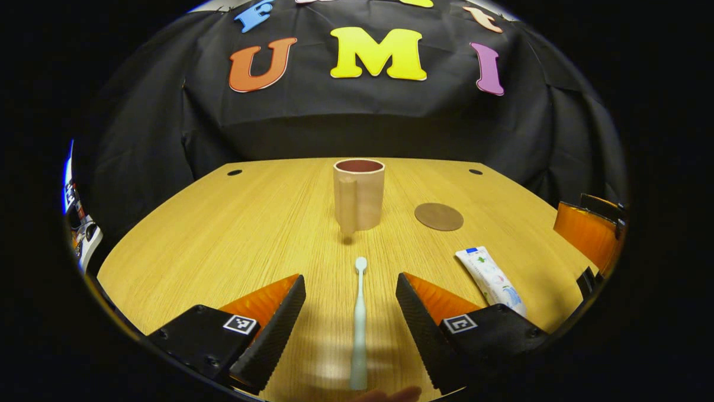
[request] depth of the pale toothbrush seen at (359, 322)
Answer in cm. Tell me briefly.
[reply] 14.5 cm or so.
[request] depth of the white toothpaste tube seen at (490, 279)
Answer in cm. Tell me briefly.
[reply] 16.6 cm or so.
[request] depth of the spot at pixel (447, 322)
Answer in cm. Tell me briefly.
[reply] 7.0 cm or so.
[request] depth of the spot at pixel (354, 111)
Answer in cm. Tell me briefly.
[reply] 55.8 cm or so.
[request] depth of the brown round coaster seen at (438, 216)
Answer in cm. Tell me briefly.
[reply] 31.9 cm or so.
[request] depth of the spot at pixel (424, 339)
Answer in cm. Tell me briefly.
[reply] 7.8 cm or so.
[request] how far between the pale toothbrush seen at (359, 322) and the wooden desk seen at (231, 234)
Answer in cm. Tell me briefly.
[reply] 24.6 cm or so.
